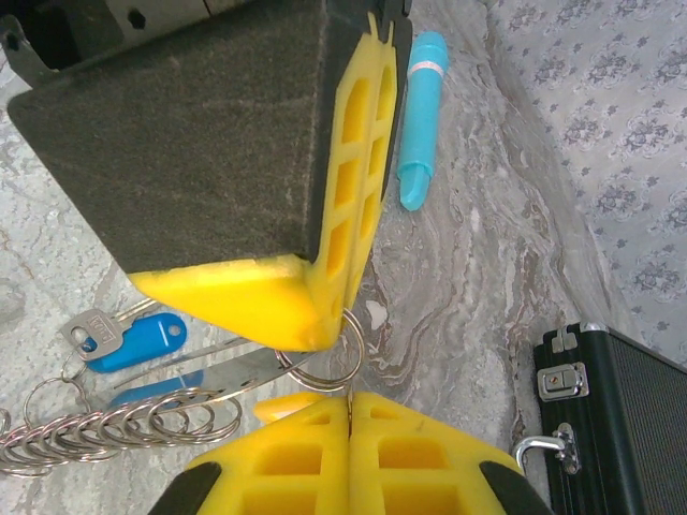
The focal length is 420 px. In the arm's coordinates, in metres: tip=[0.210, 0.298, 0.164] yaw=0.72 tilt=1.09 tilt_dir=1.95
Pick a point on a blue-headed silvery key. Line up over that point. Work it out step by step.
Blue-headed silvery key: pixel (139, 341)
Where the gripper would land: (183, 469)
Error right in the picture ~ -0.033 m
Error up in the picture ~ 0.055 m
Picture right, in the arm's axes = (cos(yaw), sin(yaw)) = (cos(0.72), sin(0.72)) = (0.752, 0.659)
Picture up, in the arm's axes = (-sin(yaw), cos(yaw)) = (-0.659, 0.752)
Move = error right * picture right + error up * picture up = -0.033 * (0.752, 0.659) + 0.055 * (-0.659, 0.752) = (-0.061, 0.020) m
New position = tip + move = (0.210, 0.298) + (-0.061, 0.020) = (0.149, 0.318) m
Length of the move = sqrt((-0.061)**2 + 0.020**2) = 0.064 m
Already lined up (within 0.02 m)? 0.064 >= 0.02, so no
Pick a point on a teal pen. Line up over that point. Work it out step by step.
Teal pen: pixel (420, 117)
Where the gripper would land: (183, 469)
Error right in the picture ~ 0.151 m
Error up in the picture ~ 0.298 m
Picture right, in the arm's axes = (cos(yaw), sin(yaw)) = (cos(0.72), sin(0.72)) = (0.752, 0.659)
Picture up, in the arm's axes = (-sin(yaw), cos(yaw)) = (-0.659, 0.752)
Move = error right * picture right + error up * picture up = 0.151 * (0.752, 0.659) + 0.298 * (-0.659, 0.752) = (-0.083, 0.324) m
New position = tip + move = (0.210, 0.298) + (-0.083, 0.324) = (0.127, 0.622) m
Length of the move = sqrt((-0.083)**2 + 0.324**2) = 0.334 m
Already lined up (within 0.02 m)? 0.334 >= 0.02, so no
